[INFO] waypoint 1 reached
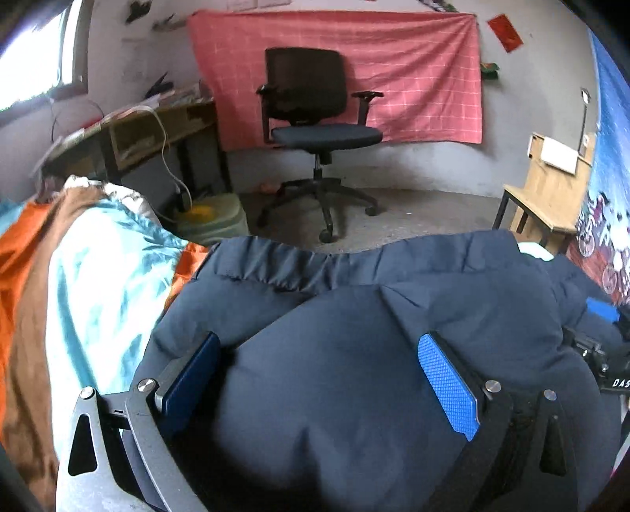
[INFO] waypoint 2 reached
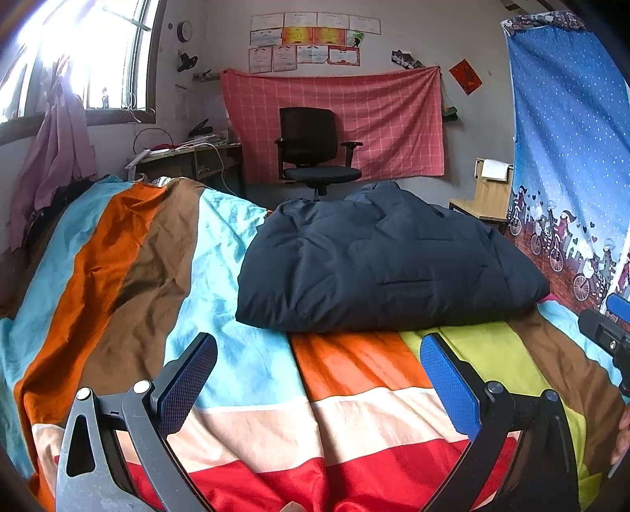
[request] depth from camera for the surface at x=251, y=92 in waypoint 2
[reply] 1.51m
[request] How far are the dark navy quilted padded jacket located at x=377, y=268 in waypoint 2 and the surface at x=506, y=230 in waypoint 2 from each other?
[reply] 1.24m
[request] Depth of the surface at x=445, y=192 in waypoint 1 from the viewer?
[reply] 1.67m
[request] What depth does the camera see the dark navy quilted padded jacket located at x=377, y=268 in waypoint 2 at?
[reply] 0.29m
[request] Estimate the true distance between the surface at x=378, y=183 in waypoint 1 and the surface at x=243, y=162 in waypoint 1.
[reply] 0.95m
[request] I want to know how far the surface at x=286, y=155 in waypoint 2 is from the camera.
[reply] 1.67m
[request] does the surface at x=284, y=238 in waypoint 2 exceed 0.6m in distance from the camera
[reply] no
